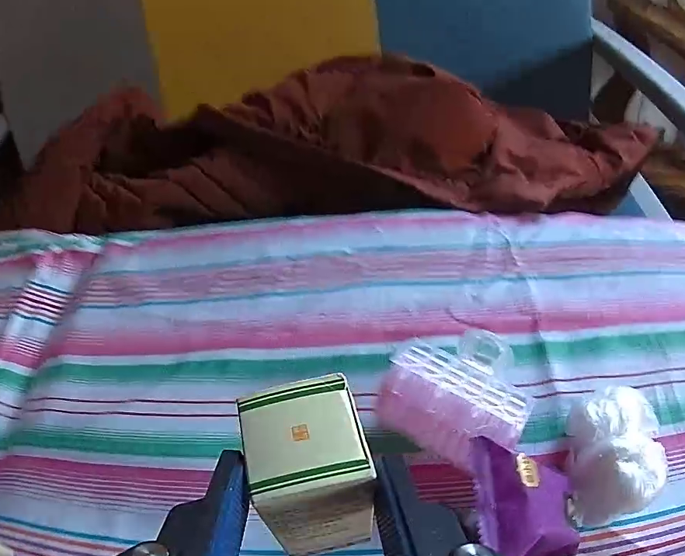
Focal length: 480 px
How much distance lies between the purple packet @ (527,506) and the red-brown garment @ (321,145), point to point?
[a] 0.704 m
[b] 0.157 m
[c] 1.492 m
[d] 0.332 m
d
Can you see whether the red-brown garment @ (321,145) or the purple packet @ (527,506) is farther from the camera?
[a] the purple packet
[b] the red-brown garment
b
The striped cloth @ (166,339) and the spot at pixel (241,86): which of them is farther from the lens?
[a] the striped cloth @ (166,339)
[b] the spot at pixel (241,86)
b
Who's closer to the camera, the pink ribbed bottle @ (450,405) or the spot at pixel (623,106)?
[a] the spot at pixel (623,106)
[b] the pink ribbed bottle @ (450,405)
b
